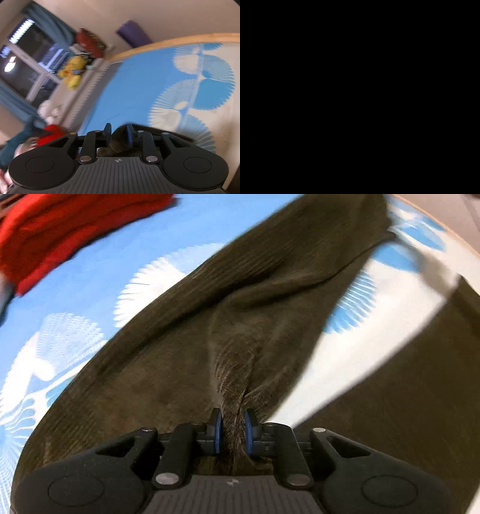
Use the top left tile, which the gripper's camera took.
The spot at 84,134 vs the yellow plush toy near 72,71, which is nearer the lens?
the spot at 84,134

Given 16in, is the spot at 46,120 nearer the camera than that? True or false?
false

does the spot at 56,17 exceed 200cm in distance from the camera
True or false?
false

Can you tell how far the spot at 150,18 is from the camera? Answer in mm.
764mm

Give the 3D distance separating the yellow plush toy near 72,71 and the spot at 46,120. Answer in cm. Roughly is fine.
59cm

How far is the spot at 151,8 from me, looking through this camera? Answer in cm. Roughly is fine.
66cm

